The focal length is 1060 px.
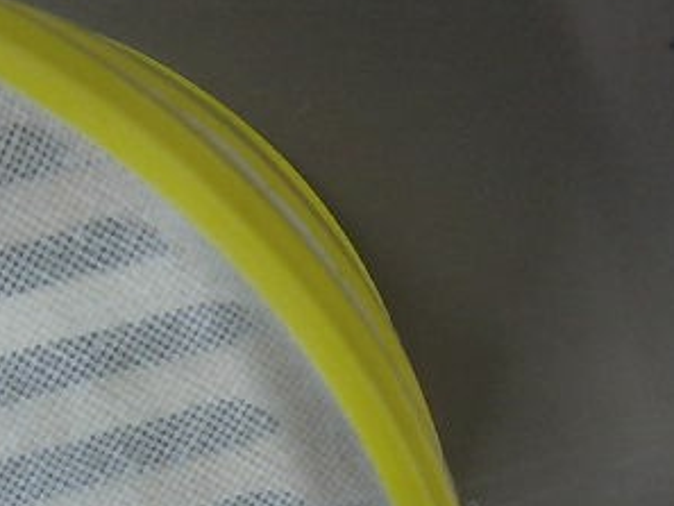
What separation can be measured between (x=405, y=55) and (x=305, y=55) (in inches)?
0.88

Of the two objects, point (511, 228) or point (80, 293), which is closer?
point (80, 293)

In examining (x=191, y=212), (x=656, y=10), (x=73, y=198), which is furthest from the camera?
(x=656, y=10)

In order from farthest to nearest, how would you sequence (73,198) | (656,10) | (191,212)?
1. (656,10)
2. (73,198)
3. (191,212)

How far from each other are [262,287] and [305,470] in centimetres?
4.2

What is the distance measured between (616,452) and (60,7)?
0.537 feet

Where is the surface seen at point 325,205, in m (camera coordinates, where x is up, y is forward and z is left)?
(0.011, 0.245, 0.003)

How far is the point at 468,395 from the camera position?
0.817ft

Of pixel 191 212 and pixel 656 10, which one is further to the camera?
pixel 656 10

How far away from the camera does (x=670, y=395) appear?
0.248m

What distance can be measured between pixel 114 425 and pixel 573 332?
0.408 ft

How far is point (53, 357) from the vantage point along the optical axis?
0.160 m

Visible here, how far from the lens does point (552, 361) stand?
0.813 feet

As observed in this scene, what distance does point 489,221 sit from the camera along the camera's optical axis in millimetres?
245

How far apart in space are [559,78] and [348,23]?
1.92 inches

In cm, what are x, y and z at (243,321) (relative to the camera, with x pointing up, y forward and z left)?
(-1.0, 15.3, 1.3)

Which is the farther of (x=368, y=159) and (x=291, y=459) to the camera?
(x=368, y=159)

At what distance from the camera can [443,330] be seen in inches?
9.75

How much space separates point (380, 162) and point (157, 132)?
0.409 ft

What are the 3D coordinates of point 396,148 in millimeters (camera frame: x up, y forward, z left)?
(24, 244, -14)

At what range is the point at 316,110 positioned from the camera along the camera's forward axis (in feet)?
0.798

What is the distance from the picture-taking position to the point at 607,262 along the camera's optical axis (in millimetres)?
245

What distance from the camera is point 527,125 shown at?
243 mm
